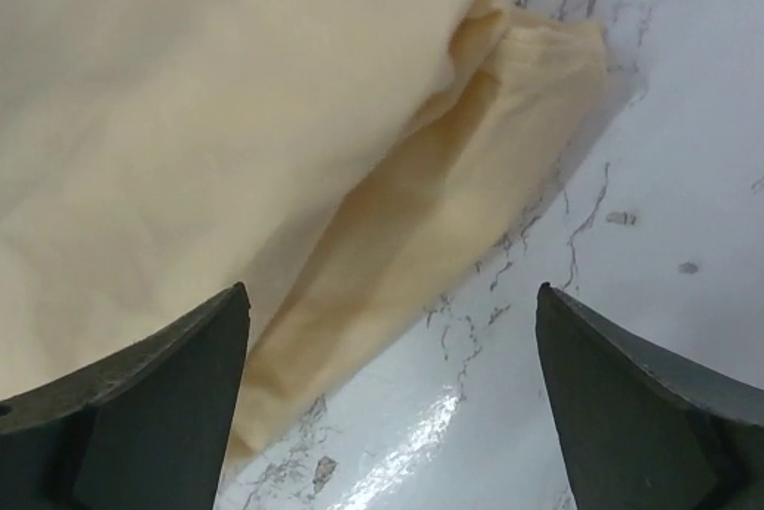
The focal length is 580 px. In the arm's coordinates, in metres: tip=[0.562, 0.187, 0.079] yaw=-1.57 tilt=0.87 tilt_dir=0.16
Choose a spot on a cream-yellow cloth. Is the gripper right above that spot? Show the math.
Cream-yellow cloth: pixel (273, 78)
Spot straight below the gripper: (421, 283)
Gap right in the picture ≈ -0.038 m
Gap up in the picture ≈ 0.064 m
Picture right, in the arm's axes = (cos(yaw), sin(yaw)) = (cos(-1.57), sin(-1.57)) = (0.001, -1.000)
Picture up, in the arm's axes = (-sin(yaw), cos(yaw)) = (1.000, 0.001)
Move = gap right × picture right + gap up × picture up = -0.038 × (0.001, -1.000) + 0.064 × (1.000, 0.001) = (0.064, 0.038) m
Goal = tip + move = (0.562, 0.187) + (0.064, 0.038) = (0.626, 0.225) m
Distance to move = √(0.064² + 0.038²) = 0.074 m
Lined up (within 0.02 m)? 0.074 ≥ 0.02, so no
